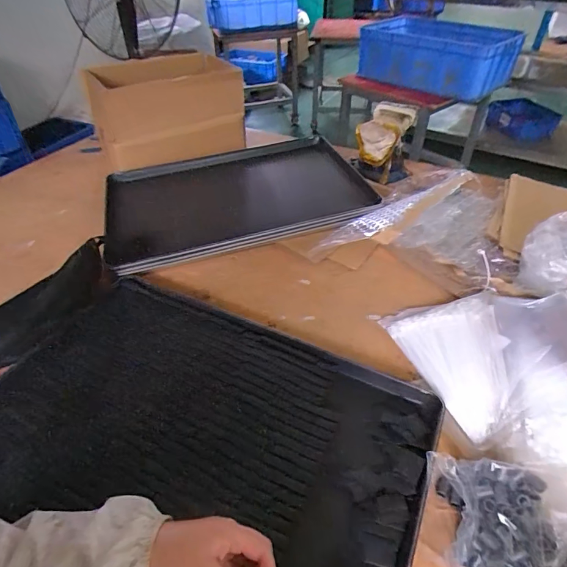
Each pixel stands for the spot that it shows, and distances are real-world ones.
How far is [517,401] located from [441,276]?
0.285m

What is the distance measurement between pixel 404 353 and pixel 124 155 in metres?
0.908

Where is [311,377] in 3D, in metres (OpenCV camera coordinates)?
(0.043, 0.142, 0.585)

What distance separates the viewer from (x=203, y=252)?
0.783m

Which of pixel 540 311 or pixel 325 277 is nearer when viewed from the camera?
pixel 540 311

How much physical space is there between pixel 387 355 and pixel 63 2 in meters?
2.233

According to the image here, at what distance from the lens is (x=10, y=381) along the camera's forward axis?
0.562 meters

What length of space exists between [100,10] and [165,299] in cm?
189.1

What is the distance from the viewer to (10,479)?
46.6 cm

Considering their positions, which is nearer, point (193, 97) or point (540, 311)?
point (540, 311)

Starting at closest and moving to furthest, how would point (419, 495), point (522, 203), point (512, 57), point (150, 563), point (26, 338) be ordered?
point (150, 563), point (419, 495), point (26, 338), point (522, 203), point (512, 57)

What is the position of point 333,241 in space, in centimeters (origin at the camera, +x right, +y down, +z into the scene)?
(9.6, -8.2, 74.6)

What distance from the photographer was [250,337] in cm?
63.9

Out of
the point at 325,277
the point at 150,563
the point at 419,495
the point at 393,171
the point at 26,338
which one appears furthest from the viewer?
the point at 393,171

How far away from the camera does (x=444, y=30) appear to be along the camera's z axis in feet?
5.195

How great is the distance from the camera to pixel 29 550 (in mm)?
347

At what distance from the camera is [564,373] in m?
0.524

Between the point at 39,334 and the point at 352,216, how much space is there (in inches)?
23.73

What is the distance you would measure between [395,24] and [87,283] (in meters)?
1.797

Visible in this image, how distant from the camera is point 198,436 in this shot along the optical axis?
0.514 m

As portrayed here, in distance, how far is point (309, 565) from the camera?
423 millimetres

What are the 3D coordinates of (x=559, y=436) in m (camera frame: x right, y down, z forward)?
(0.351, 0.194, 0.493)

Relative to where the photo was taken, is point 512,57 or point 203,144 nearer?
point 203,144
